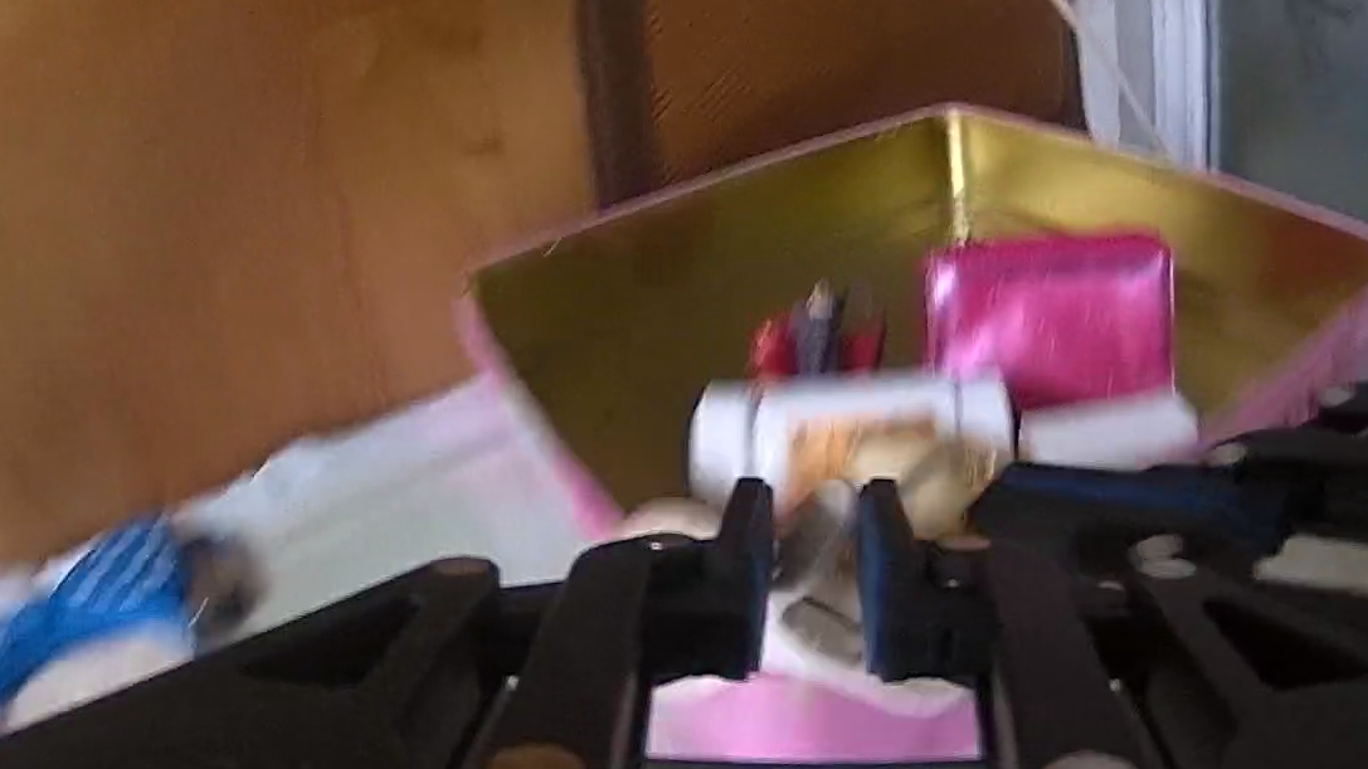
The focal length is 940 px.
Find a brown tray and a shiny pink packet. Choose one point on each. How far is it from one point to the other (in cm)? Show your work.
Brown tray: pixel (819, 1), depth ≈ 50.5 cm
Shiny pink packet: pixel (1050, 315), depth ≈ 34.7 cm
Gap in the image plane ≈ 18.8 cm
Depth gap = 50.5 - 34.7 = 15.8 cm
Straight-line distance = sqrt(gap in the image plane^2 + depth gap^2) = sqrt(18.8^2 + 15.8^2) = 24.6 cm
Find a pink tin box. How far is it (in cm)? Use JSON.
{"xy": [534, 342], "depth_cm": 44.9}
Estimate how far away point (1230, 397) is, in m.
0.37
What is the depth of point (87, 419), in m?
0.35
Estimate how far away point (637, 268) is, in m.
0.47
